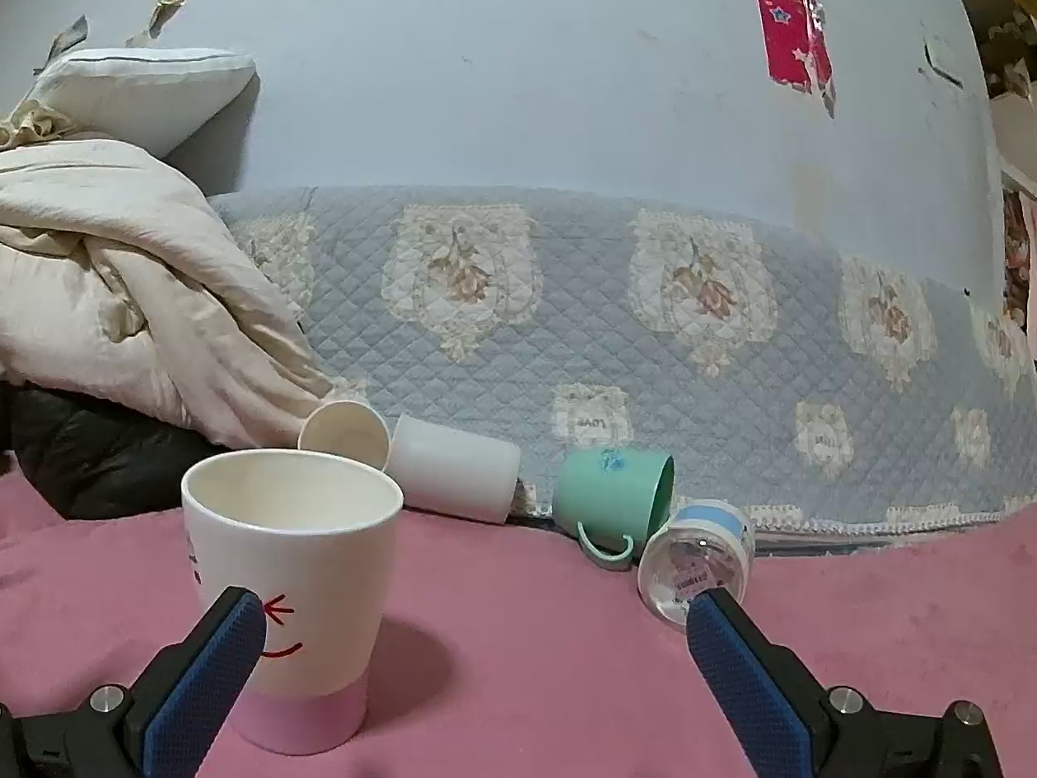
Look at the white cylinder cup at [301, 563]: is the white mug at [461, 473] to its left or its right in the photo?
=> Right.
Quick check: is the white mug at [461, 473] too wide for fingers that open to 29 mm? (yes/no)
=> Yes.
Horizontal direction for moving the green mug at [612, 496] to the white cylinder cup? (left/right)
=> Left.
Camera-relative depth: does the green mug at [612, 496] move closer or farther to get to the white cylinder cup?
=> Closer.
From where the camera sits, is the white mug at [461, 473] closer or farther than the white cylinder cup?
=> Farther.
